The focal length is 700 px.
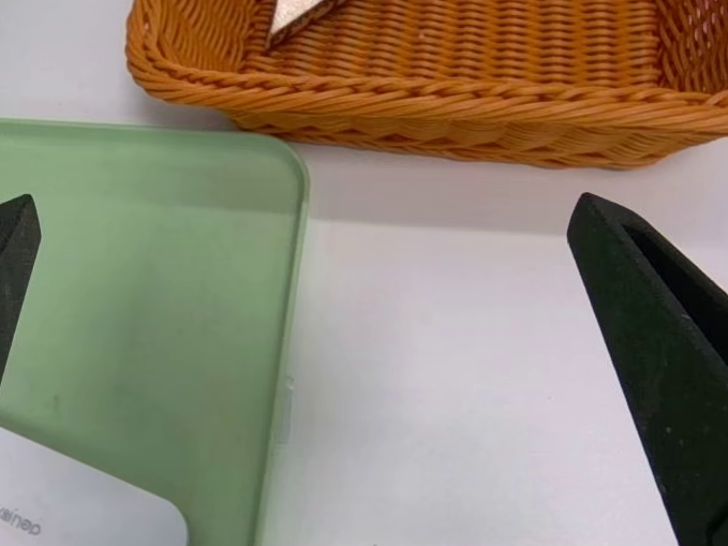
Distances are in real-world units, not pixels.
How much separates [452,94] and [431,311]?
107mm

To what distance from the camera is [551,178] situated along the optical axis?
381 millimetres

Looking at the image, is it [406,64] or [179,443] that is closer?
[179,443]

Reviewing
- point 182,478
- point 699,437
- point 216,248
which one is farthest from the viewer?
point 216,248

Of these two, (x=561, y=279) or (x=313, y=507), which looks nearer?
(x=313, y=507)

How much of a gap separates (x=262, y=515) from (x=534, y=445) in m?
0.12

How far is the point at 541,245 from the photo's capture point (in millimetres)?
364

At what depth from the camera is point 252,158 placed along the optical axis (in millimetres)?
375

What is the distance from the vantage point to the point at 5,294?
0.10 meters

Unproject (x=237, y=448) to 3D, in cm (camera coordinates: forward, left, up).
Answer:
(31.2, 5.8, -7.9)

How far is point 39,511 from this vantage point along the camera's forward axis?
0.27m

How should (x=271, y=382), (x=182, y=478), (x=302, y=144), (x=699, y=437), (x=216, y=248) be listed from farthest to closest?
1. (x=302, y=144)
2. (x=216, y=248)
3. (x=271, y=382)
4. (x=182, y=478)
5. (x=699, y=437)

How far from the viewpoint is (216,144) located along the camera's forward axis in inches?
14.75

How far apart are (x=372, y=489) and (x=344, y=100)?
0.548ft

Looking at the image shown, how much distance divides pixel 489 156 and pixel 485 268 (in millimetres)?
62

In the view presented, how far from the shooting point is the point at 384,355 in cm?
33.6

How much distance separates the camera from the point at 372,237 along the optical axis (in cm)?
36.2

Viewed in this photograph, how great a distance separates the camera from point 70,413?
12.37 inches

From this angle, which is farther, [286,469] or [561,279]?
[561,279]

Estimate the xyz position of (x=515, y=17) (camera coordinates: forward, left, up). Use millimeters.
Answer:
(409, -84, 145)

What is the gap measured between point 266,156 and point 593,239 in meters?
0.28

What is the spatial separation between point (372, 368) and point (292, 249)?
7.3cm

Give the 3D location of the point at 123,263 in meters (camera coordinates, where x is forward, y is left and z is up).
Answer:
(0.348, 0.125, 0.005)
